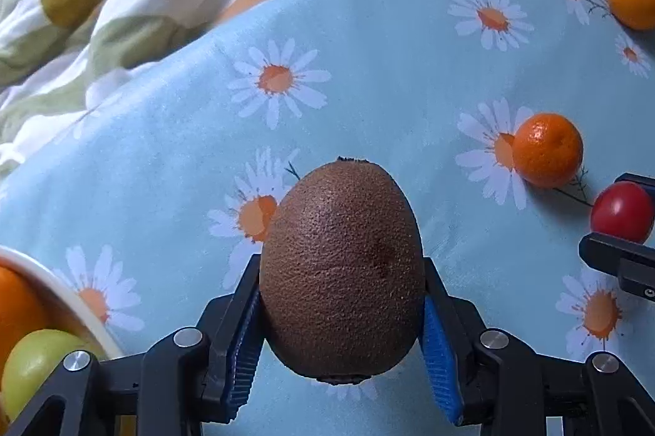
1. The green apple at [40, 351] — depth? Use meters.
0.088
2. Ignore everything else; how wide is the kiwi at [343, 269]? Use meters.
0.044
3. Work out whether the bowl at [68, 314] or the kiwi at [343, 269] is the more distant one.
bowl
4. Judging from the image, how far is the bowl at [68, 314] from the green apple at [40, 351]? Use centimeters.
4.4
